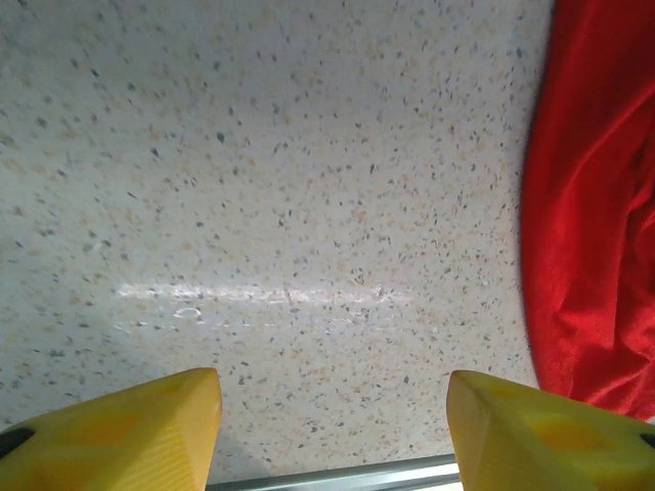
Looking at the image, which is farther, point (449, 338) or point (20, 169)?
point (449, 338)

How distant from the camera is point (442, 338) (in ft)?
0.796

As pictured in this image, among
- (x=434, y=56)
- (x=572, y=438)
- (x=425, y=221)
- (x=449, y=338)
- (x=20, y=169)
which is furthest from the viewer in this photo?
(x=449, y=338)

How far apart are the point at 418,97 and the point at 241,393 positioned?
0.177 metres

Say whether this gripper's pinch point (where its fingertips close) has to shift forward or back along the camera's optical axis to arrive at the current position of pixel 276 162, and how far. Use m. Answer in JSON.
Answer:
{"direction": "forward", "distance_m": 0.090}

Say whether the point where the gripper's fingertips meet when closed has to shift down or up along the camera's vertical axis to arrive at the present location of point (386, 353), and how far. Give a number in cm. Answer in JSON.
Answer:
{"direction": "down", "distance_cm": 2.9}

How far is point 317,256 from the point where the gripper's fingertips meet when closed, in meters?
0.113

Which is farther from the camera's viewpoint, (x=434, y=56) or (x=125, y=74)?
(x=434, y=56)

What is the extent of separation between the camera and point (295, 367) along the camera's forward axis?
8.61 inches

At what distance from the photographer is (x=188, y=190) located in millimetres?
175

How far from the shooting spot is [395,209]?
0.680ft

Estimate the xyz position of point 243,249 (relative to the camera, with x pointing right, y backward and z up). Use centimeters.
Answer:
(-4.0, -19.0, -0.2)

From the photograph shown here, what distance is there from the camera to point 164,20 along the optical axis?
154 mm

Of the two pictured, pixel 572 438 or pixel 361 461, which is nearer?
pixel 572 438

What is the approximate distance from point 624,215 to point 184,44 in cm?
26.4

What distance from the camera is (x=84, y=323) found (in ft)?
0.588

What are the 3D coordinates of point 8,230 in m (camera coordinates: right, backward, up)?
(-0.129, -0.160, 0.006)

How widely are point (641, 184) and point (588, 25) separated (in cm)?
10.5

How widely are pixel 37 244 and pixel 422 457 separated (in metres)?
0.257

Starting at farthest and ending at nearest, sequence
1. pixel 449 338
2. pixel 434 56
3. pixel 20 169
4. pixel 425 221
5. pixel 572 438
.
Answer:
1. pixel 449 338
2. pixel 425 221
3. pixel 434 56
4. pixel 20 169
5. pixel 572 438

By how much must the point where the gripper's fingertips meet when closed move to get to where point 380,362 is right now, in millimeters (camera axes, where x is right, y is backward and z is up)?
(30, -141, -35)

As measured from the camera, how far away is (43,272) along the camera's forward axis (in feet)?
0.551

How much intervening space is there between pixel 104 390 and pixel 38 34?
0.155m

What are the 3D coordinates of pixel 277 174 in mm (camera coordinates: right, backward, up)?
(-23, -185, 33)

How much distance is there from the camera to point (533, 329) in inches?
10.22

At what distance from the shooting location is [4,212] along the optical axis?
15.7cm

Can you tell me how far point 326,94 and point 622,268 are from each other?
23.0cm
